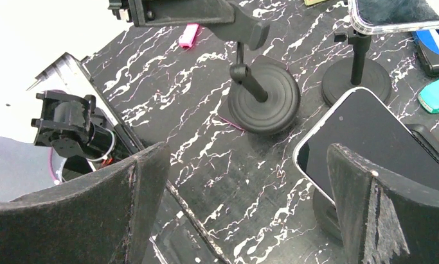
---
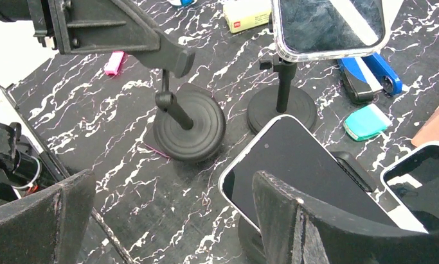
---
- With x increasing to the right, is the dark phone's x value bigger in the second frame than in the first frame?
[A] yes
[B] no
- B
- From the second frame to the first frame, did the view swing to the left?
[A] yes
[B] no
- A
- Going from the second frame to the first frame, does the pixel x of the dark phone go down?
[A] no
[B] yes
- A
